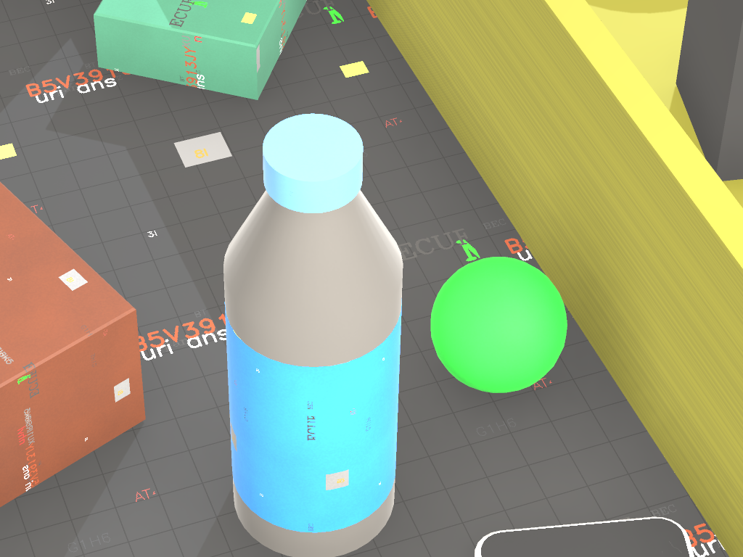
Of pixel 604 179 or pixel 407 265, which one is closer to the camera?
pixel 604 179

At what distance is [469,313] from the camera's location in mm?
797

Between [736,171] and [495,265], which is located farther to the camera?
[736,171]

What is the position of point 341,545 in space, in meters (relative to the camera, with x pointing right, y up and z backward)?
(-0.010, -0.091, -0.772)

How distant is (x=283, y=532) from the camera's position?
76.7 cm

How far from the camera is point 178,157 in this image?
2.998ft

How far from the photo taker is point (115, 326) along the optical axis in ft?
2.533

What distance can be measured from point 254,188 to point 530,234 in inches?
4.45

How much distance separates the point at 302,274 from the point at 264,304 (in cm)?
1.7

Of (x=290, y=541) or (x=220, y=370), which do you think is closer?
(x=290, y=541)

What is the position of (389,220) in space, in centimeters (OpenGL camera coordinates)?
(0.7, 2.3, -89.1)

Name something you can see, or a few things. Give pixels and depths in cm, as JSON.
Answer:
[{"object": "bottle", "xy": [313, 347], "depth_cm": 69.7}]

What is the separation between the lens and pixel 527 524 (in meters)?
0.787

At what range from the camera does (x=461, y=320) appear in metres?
0.799

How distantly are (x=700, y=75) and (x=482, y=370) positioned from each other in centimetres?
18.1

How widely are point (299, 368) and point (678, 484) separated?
6.64 inches

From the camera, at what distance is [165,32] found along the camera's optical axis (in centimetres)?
92.6

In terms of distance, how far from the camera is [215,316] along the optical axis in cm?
85.3
